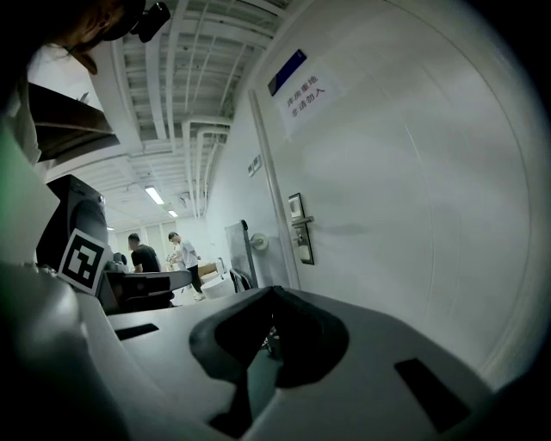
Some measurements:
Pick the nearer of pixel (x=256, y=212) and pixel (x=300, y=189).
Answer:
pixel (x=300, y=189)
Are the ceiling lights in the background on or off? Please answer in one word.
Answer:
On
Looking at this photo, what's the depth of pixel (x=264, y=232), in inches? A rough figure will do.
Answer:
around 37 in
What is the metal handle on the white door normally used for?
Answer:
Opening and closing the door
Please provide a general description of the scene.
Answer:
The photo is a wide-angle view of an indoor space with white walls and exposed white pipes and beams overhead. A large white door bearing a paper notice fills the right side, and the dark jaws of a gripper are in the foreground. Several people are visible on the left, some of them in the background.
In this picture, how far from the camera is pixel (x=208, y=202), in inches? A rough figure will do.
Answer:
around 128 in
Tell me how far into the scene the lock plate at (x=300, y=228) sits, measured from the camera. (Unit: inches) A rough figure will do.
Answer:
around 23 in
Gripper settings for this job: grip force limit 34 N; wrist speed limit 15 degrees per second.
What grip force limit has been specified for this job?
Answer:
The specified grip force limit is 34 N.
